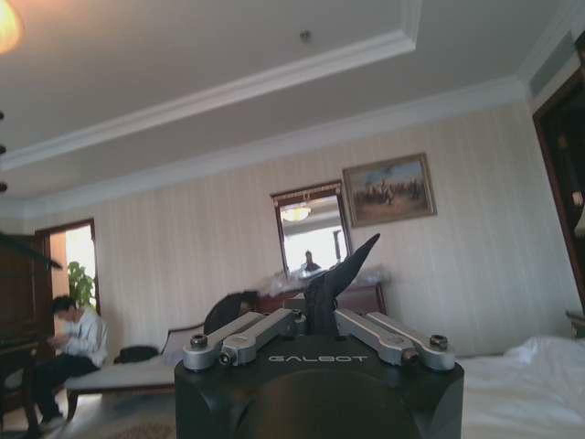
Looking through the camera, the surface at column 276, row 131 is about three hundred seventy-one centimetres away.
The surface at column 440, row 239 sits three hundred thirty-six centimetres from the camera.
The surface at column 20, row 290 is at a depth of four hundred thirty-four centimetres.
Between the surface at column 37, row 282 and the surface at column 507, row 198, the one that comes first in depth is the surface at column 507, row 198.
